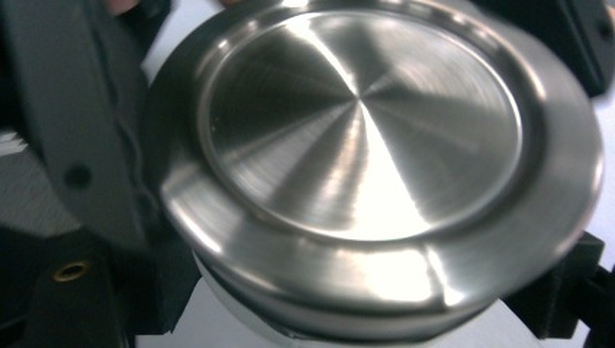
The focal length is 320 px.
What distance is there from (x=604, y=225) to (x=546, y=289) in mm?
184

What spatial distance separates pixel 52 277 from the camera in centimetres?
6.7

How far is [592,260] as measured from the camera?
0.08 metres

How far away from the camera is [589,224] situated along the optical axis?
0.678 ft

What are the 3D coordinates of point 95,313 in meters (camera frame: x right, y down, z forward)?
(-0.041, 0.027, 0.060)

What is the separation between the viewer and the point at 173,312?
8.4cm

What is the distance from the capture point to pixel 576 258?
3.04 inches

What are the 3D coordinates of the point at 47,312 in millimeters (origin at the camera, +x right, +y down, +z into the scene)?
(-50, 27, 61)

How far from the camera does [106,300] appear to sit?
62 mm

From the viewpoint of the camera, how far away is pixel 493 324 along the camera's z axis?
0.17 meters

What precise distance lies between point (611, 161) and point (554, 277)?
229 millimetres

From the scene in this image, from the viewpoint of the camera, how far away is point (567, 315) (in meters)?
0.08

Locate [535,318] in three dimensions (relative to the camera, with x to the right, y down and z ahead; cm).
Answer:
(6.2, 3.9, 8.5)

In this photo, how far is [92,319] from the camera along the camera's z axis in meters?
0.06
